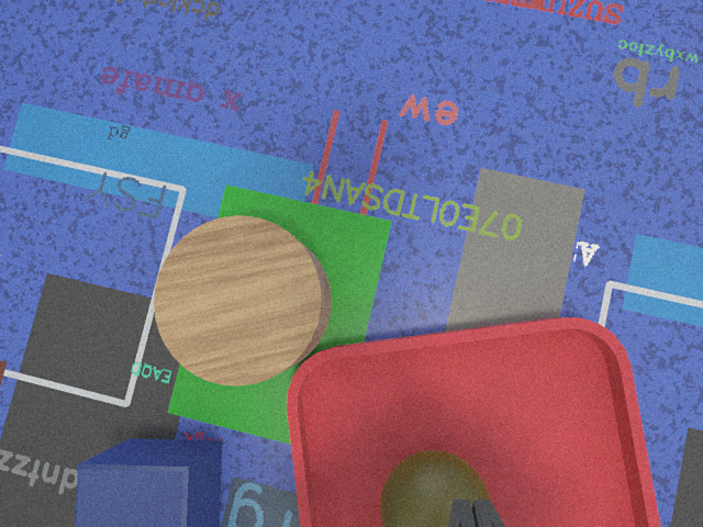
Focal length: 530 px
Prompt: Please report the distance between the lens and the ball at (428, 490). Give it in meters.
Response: 0.177 metres

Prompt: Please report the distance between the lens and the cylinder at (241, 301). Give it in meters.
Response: 0.189 metres

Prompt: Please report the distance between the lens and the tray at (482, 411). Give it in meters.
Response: 0.213 metres

